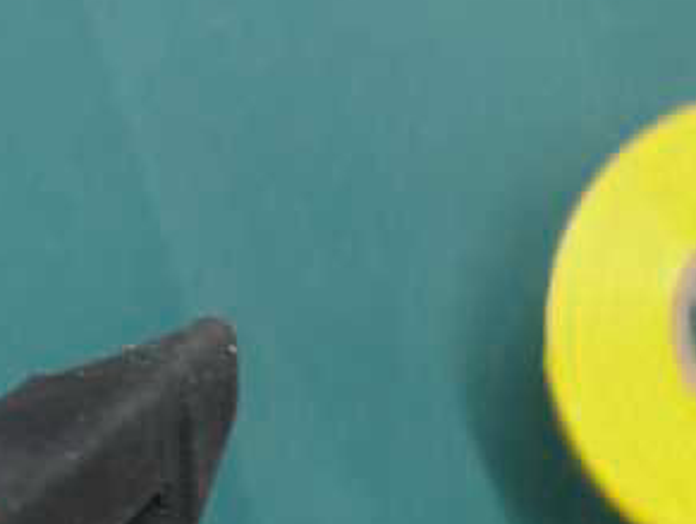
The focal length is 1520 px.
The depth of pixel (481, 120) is 10.2 in.
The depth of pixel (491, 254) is 9.9 in.
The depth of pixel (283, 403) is 9.8 in.
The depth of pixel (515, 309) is 9.8 in.
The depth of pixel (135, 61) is 10.5 in.
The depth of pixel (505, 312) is 9.8 in.
